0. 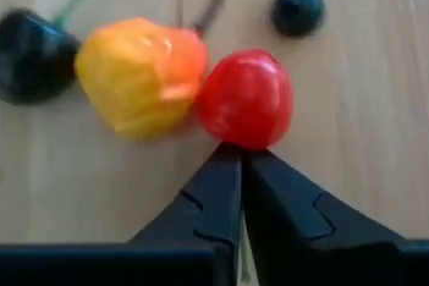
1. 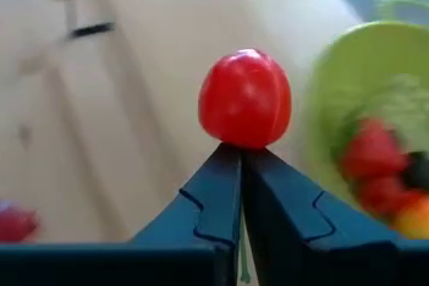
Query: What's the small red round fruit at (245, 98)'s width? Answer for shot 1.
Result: Approximately 2.4 centimeters.
